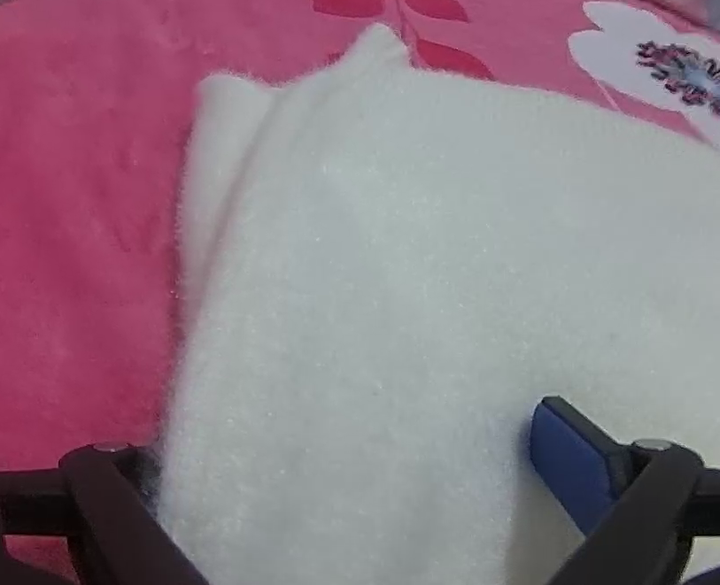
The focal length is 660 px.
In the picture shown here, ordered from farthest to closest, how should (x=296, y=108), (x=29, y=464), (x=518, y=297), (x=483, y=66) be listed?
(x=483, y=66) → (x=296, y=108) → (x=518, y=297) → (x=29, y=464)

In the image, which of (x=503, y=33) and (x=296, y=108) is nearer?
(x=296, y=108)

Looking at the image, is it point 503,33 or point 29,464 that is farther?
point 503,33

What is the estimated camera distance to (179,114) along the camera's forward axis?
24.3 centimetres

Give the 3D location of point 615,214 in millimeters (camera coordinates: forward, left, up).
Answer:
(222, -90, 27)

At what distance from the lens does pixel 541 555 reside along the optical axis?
130mm

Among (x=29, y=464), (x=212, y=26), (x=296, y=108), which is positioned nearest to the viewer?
(x=29, y=464)

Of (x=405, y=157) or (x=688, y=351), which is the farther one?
(x=405, y=157)

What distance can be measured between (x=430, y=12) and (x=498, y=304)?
0.293 metres

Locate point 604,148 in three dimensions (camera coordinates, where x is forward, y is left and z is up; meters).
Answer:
(0.256, -0.101, 0.059)

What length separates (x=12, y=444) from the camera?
14.1 centimetres

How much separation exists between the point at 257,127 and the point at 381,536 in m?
0.132

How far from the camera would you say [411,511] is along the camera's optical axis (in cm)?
13.2

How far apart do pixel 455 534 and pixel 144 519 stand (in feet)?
0.238

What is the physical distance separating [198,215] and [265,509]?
94 mm

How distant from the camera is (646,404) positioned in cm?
16.4

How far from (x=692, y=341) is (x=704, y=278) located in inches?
1.38

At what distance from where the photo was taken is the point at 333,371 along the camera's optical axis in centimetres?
14.6

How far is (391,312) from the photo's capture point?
6.44 inches

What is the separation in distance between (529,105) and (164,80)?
0.154 meters

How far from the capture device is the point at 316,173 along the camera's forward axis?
18.9 centimetres

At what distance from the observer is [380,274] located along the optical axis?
0.171m

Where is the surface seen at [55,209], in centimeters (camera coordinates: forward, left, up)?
(19.3, 9.6, 2.5)
